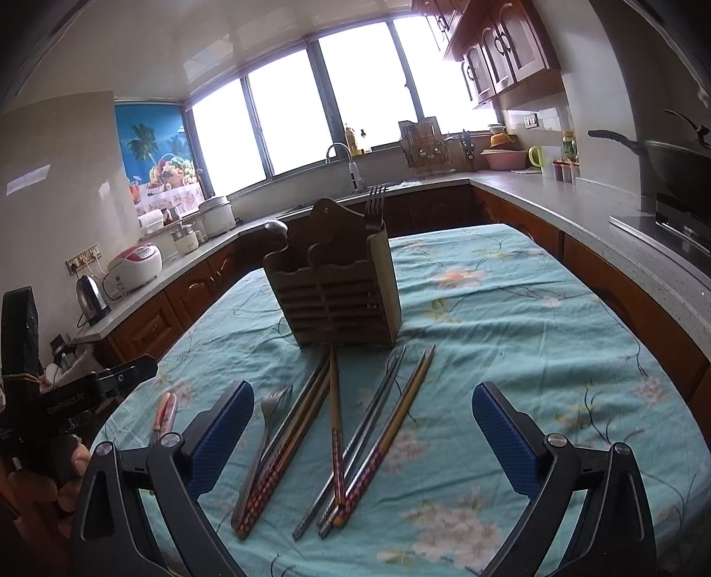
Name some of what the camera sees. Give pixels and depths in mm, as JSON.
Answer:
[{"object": "loose fork", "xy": [267, 413], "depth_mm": 274}, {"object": "brown wooden utensil holder", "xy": [338, 284], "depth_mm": 308}, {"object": "spoon", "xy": [276, 229], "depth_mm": 365}]

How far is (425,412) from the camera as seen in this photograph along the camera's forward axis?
23.3 cm

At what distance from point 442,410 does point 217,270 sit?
1476mm

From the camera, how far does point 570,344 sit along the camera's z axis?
239 mm

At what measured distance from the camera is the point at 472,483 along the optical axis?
0.519ft

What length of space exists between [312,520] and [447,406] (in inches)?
6.11

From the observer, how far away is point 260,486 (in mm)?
192

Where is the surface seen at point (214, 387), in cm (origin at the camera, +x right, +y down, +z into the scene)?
(-20.9, 11.9, 33.8)

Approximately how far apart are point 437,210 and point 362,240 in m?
1.18

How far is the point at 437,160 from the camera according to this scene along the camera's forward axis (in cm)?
153.3

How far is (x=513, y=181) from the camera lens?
96.3 centimetres

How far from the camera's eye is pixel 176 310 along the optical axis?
106.7 cm

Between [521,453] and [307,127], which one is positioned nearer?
[521,453]

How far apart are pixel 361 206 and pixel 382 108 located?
1.03 m

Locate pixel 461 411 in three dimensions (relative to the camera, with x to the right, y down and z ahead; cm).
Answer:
(9.0, 9.6, 22.1)

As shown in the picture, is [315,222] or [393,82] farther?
[393,82]

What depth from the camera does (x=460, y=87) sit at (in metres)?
1.47

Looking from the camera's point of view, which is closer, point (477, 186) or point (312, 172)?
point (477, 186)
